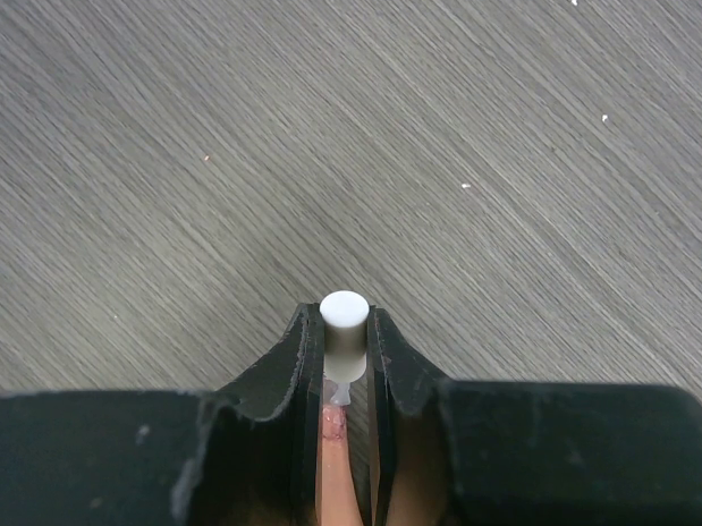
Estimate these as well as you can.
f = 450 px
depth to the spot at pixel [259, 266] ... 7.4 inches
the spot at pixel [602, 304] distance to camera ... 7.6 inches
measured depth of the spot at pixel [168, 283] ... 7.2 inches
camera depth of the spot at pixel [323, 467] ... 6.6 inches
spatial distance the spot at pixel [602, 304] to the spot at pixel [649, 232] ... 1.6 inches
